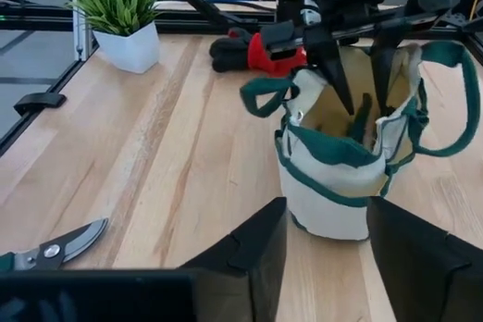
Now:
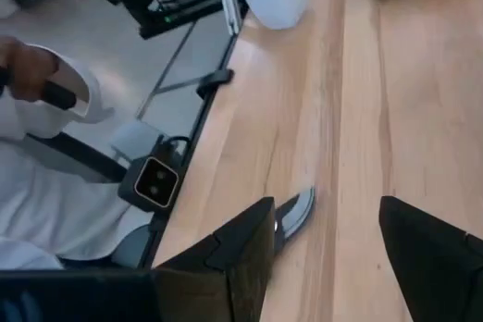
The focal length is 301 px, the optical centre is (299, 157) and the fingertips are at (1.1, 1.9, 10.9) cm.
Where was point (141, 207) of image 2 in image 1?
out of view
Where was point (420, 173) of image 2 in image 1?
[196, 217]
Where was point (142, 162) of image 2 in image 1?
out of view
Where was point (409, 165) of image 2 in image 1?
[191, 210]
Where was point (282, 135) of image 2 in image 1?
[96, 167]
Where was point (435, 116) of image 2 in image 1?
[222, 175]
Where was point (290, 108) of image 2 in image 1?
[111, 145]
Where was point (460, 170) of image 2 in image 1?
[223, 218]
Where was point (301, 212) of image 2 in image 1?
[87, 239]
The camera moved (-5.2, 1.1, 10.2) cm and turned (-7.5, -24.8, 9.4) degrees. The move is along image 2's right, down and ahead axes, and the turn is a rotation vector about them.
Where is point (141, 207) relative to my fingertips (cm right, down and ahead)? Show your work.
Same point in image 1: out of view, so can't triangulate
Estimated depth: about 29.9 cm
Right of the camera = (x - centre x) * depth / focal length = (141 - 299) * 29.9 / 301 = -15.7 cm
Down from the camera = (y - centre y) * depth / focal length = (207 - 157) * 29.9 / 301 = 5.0 cm
From the fingertips = (right, down, depth) - fingertips = (-15.7, 5.0, 29.9) - (1.1, 1.9, 10.9) = (-16.8, 3.1, 19.0) cm
Between the fingers? no
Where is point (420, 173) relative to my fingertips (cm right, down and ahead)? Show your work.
Same point in image 1: (196, 217)
Lens distortion: small
Without the rotation = (196, 217) rotated by (7.5, 24.8, -9.4) degrees = (338, 179)
Disparity in x = 338 - 420 = -82 px
Pixels from centre = 338 - 299 = 39 px
Depth = (focal length * move right - pixels from centre * move ahead) / disparity = (301 * (-5.2) - 39 * 10.2) / (-82) = (-1565.2 - 397.8) / (-82) = -1963 / (-82) = 23.9 cm
Right of the camera = (x - centre x) * depth / focal length = (420 - 299) * 23.9 / 301 = 9.6 cm
Down from the camera = (y - centre y) * depth / focal length = (173 - 157) * 23.9 / 301 = 1.3 cm
From the fingertips = (right, down, depth) - fingertips = (9.6, 1.3, 23.9) - (1.1, 1.9, 10.9) = (8.5, -0.6, 13.0) cm
Between the fingers? no
